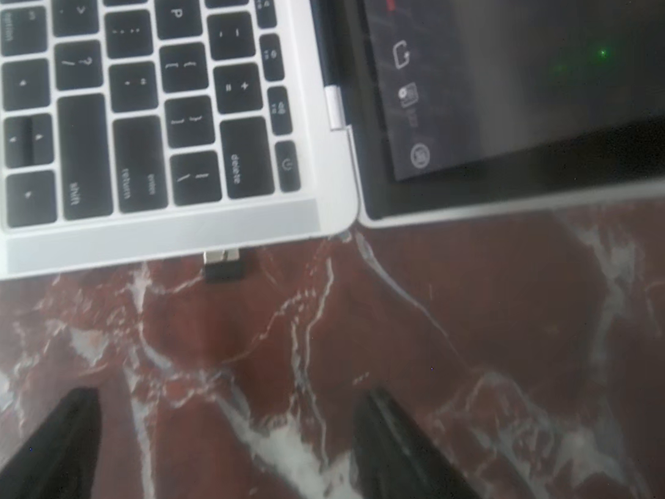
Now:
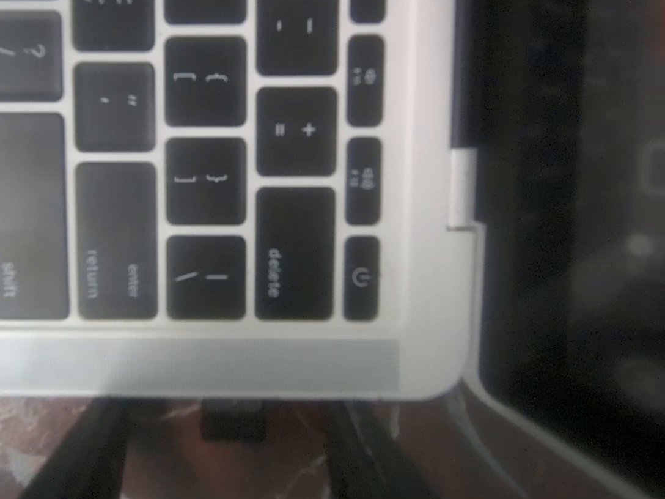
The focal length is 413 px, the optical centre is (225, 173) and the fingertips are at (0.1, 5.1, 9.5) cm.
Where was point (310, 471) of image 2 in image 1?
[280, 313]
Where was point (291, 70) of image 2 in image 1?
[230, 56]
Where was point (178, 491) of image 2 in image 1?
[192, 343]
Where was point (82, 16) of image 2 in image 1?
[112, 40]
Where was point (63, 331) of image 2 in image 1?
[110, 221]
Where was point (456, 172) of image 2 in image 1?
[330, 98]
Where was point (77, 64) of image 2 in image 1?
[110, 66]
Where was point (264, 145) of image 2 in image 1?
[221, 97]
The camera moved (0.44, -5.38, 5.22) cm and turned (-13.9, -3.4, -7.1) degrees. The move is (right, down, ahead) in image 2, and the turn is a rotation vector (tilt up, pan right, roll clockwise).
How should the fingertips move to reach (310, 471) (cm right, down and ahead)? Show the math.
Same point in image 1: (280, 313)
Lens distortion: small
With the camera's turn undone = (280, 313) rotated by (13.9, 3.4, 7.1) degrees = (291, 216)
Shift in y = 216 − 471 = -255 px
Pixels from centre = 216 − 173 = 43 px
Depth = (focal length × move down − pixels from centre × move ahead) / shift = (413 × (-5.38) − 43 × 5.22) / (-255) = (-2221.94 − 224.46) / (-255) = -2446.4 / (-255) = 9.6 cm
Right of the camera ≈ 2.0 cm
Down from the camera ≈ 6.5 cm
Offset = (right, down, depth) − fingertips = (2.0, 6.5, 9.6) − (0.1, 5.1, 9.5) = (1.9, 1.4, 0.1) cm
Between the fingers? maybe
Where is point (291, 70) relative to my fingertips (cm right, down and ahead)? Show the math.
Same point in image 1: (230, 56)
Lens distortion: small
With the camera's turn undone = (230, 56) rotated by (13.9, 3.4, 7.1) degrees = (279, -60)
Shift in y = -60 − 70 = -130 px
Pixels from centre = -60 − 173 = -233 px
Depth = (focal length × move down − pixels from centre × move ahead) / shift = (413 × (-5.38) − (-233) × 5.22) / (-130) = (-2221.94 − (-1216.26)) / (-130) = -1005.68 / (-130) = 7.7 cm
Right of the camera = (x − centre x) × depth / focal length = (291 − 225) × 7.7 / 413 = 1.2 cm
Down from the camera = (y − centre y) × depth / focal length = (70 − 173) × 7.7 / 413 = -1.9 cm
Offset = (right, down, depth) − fingertips = (1.2, -1.9, 7.7) − (0.1, 5.1, 9.5) = (1.1, -7.0, -1.8) cm
Between the fingers? no
